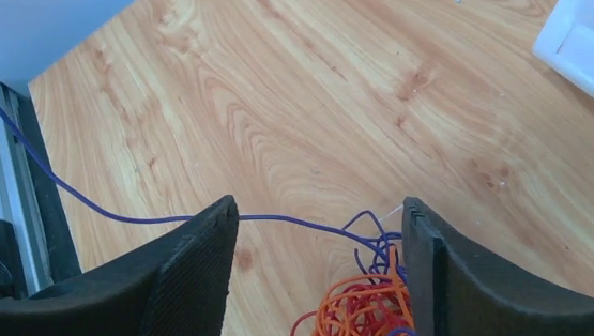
- Work out how far pixel (362, 79) is from the camera's viewpoint. Tell me briefly.
- That's 34.3 centimetres.
- So how far away from us is pixel (328, 197) in this picture? Tell me briefly.
- About 31.2 centimetres.
- How far off is pixel (207, 115) from whoever took this picture? Tell me briefly.
- Pixel (207, 115) sits about 39.3 centimetres away.
